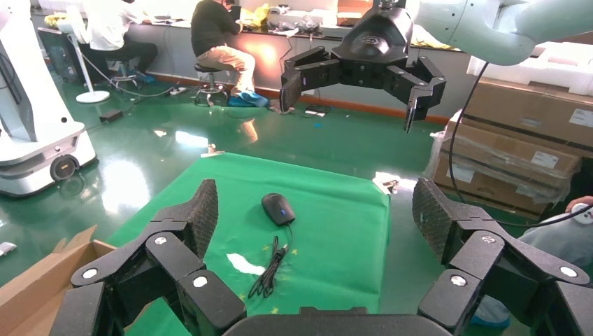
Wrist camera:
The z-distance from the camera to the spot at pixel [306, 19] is three hundred five centimetres.
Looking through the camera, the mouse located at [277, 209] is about seventy-four centimetres away.
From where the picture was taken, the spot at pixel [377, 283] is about sixty-one centimetres away.
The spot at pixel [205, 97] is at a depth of three hundred fifty-eight centimetres.
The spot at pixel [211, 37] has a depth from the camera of three hundred one centimetres.
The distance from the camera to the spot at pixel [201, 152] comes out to two hundred fifty-three centimetres.
